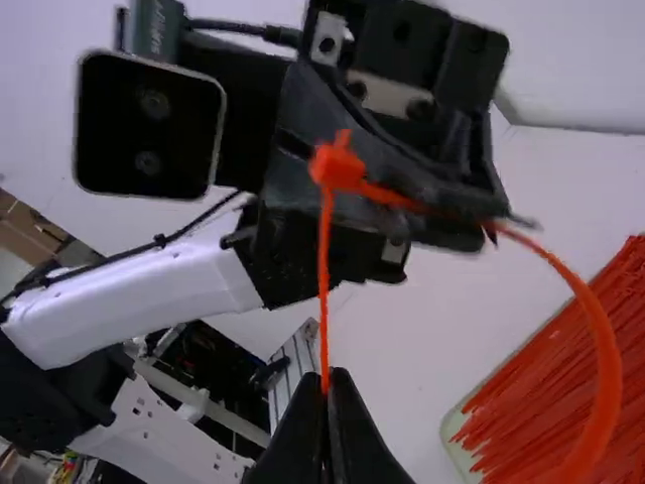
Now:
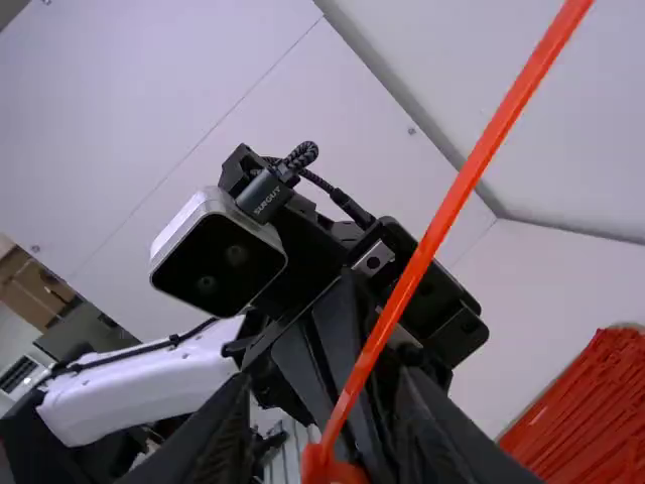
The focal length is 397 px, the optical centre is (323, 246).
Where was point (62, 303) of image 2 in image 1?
[57, 241]
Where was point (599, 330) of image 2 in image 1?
[631, 237]
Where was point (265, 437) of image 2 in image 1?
[268, 362]
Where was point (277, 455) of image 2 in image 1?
[280, 378]
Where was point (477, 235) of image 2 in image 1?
hidden
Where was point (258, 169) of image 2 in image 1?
moved
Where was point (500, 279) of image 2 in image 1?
[514, 191]
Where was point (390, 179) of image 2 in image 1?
hidden
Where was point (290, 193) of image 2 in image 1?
moved
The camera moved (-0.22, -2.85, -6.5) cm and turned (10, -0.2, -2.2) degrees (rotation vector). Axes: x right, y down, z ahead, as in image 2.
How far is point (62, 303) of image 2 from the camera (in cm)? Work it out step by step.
Match in image 1: (57, 241)
Lens distortion: small
Corrected for the turn = (57, 241) rotated by (-10, 0.2, 2.2) degrees = (55, 300)
Disparity in x = 55 - 62 = -7 px, too small to triangulate
Depth ≈ 250.9 cm
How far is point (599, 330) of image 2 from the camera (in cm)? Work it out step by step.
Match in image 1: (631, 237)
Lens distortion: small
Corrected for the turn = (631, 237) rotated by (-10, 0.2, 2.2) degrees = (636, 319)
Disparity in x = 636 - 599 = 37 px
Pixels from centre = 636 - 323 = 313 px
Depth = (focal length * move right - pixels from centre * move ahead) / disparity = (397 * (-0.22) - 313 * (-6.5)) / 37 = (-87.34 - (-2034.5)) / 37 = 1947.16 / 37 = 52.6 cm
